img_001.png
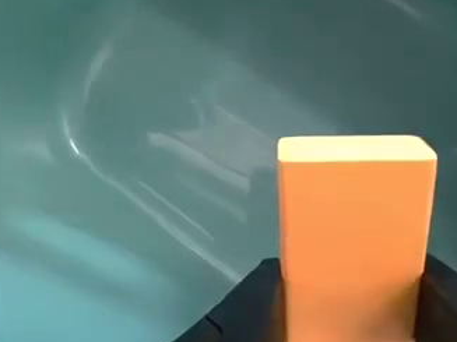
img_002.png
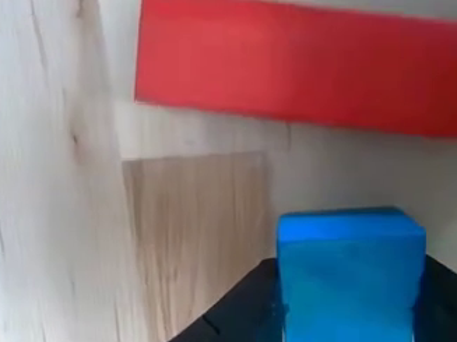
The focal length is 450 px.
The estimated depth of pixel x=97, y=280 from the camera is 130 mm.
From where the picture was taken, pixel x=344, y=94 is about 93 mm away.
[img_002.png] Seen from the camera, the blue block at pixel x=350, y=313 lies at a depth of 93 mm.
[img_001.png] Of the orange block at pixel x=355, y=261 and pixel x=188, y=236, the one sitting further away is pixel x=188, y=236.
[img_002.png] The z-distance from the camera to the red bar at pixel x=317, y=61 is 93 mm.
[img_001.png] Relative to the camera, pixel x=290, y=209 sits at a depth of 90 mm.
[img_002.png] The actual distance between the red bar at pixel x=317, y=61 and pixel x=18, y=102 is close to 79 mm.
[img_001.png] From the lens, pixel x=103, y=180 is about 179 mm away.
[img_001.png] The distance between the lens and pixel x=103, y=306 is 131 mm.
